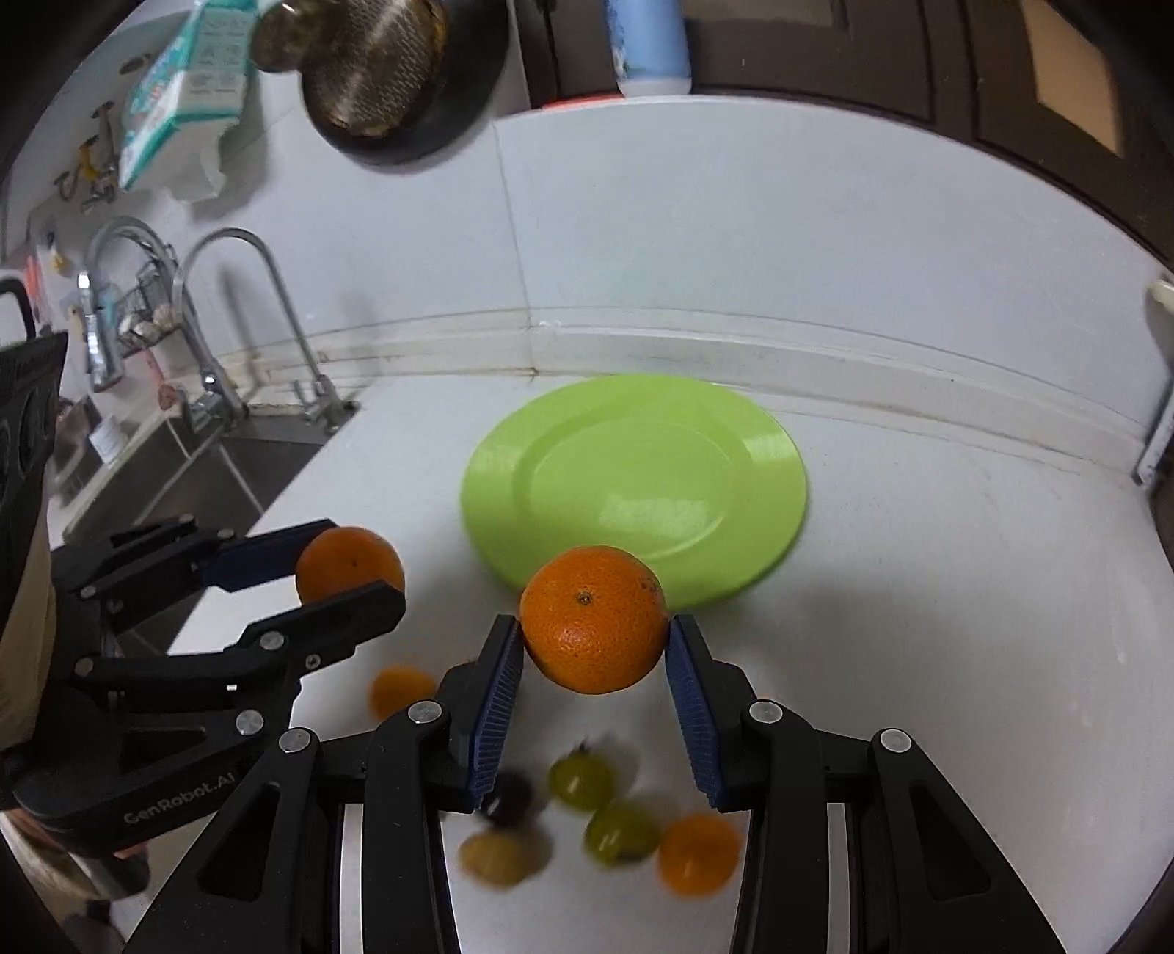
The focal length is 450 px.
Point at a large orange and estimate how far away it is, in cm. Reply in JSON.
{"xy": [593, 614], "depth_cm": 10.3}
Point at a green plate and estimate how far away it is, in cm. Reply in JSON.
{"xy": [674, 472], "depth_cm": 29.2}
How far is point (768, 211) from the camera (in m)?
0.264
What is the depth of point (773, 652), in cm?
20.1
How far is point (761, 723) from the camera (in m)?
0.069
